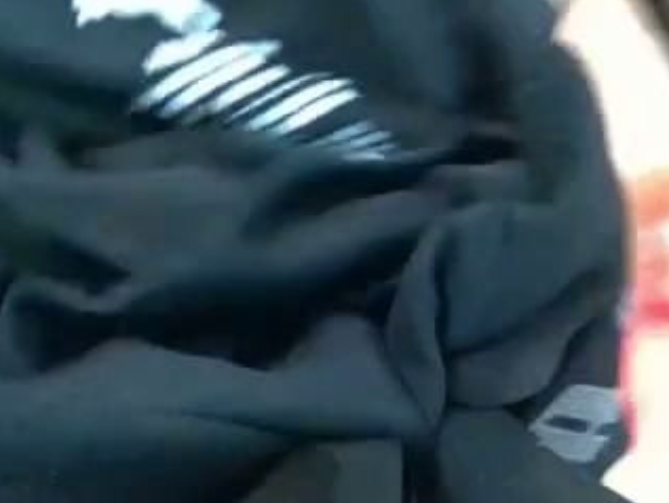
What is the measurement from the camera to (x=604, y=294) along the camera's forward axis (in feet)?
0.369

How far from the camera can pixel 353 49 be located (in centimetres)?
14.1

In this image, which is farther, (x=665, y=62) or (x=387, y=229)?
(x=665, y=62)

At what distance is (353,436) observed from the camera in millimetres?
76

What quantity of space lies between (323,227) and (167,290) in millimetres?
29

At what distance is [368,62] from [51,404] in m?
0.088

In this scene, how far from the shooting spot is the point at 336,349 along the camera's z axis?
0.101 metres

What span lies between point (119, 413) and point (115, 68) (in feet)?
0.233

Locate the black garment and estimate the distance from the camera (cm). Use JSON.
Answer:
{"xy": [186, 258], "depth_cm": 11.8}

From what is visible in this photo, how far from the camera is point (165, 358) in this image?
0.350 ft

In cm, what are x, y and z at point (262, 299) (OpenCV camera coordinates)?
(-1.2, 0.8, 11.7)

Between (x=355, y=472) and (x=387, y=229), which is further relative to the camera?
(x=387, y=229)

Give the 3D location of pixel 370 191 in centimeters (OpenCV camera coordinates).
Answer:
(0.7, -1.1, 13.0)

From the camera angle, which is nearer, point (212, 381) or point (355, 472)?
point (355, 472)

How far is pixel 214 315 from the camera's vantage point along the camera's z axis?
0.390 feet

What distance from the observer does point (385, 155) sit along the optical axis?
0.132m

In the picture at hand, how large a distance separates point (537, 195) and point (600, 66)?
0.062m

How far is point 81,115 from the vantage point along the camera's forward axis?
13.7cm
